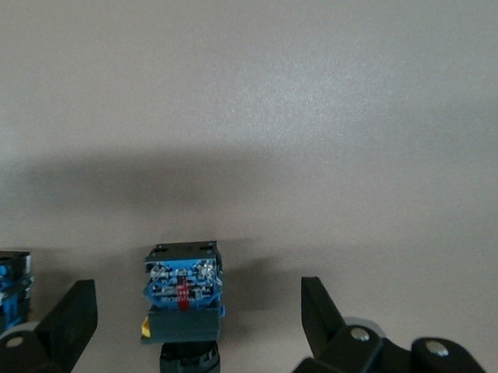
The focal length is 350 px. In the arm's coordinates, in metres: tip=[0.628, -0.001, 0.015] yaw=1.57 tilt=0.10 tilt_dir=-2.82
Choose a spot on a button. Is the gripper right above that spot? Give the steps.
Button: pixel (186, 292)
Spot straight below the gripper: (198, 284)
Error right in the image ≈ -0.005 m
Error up in the image ≈ -0.004 m
Image right, in the arm's axes = (cos(yaw), sin(yaw)) = (cos(1.57), sin(1.57)) = (0.001, 1.000)
Image up, in the arm's axes = (-sin(yaw), cos(yaw)) = (-1.000, 0.001)
Move = error right × image right + error up × image up = -0.005 × (0.001, 1.000) + (-0.004) × (-1.000, 0.001) = (0.004, -0.005) m
Goal = tip + move = (0.628, -0.001) + (0.004, -0.005) = (0.632, -0.006) m
Length of the move = √(0.004² + (-0.005)²) = 0.006 m
Lined up (within 0.02 m)? 0.006 < 0.02, so yes
